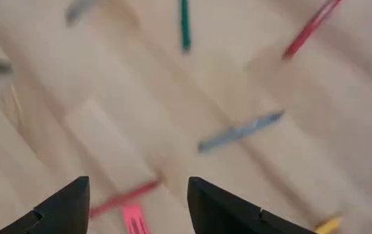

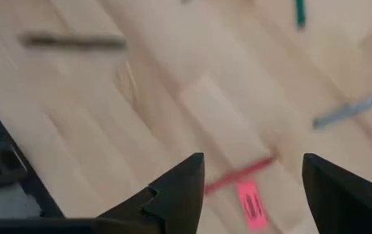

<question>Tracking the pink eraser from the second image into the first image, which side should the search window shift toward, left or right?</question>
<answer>Left.</answer>
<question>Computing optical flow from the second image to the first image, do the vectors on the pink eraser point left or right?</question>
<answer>Left.</answer>
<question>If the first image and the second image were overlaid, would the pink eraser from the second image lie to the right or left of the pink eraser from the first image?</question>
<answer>Right.</answer>
